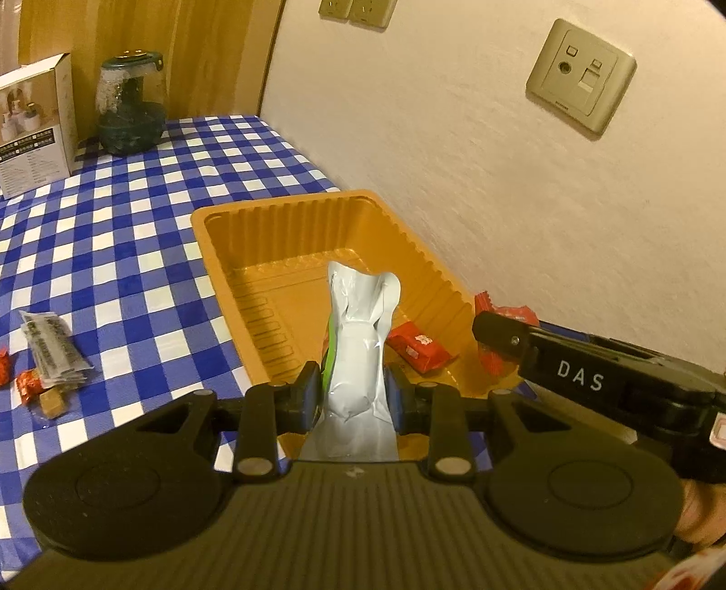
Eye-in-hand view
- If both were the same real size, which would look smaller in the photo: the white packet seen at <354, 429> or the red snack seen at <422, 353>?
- The red snack
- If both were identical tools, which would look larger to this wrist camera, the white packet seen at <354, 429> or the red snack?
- The white packet
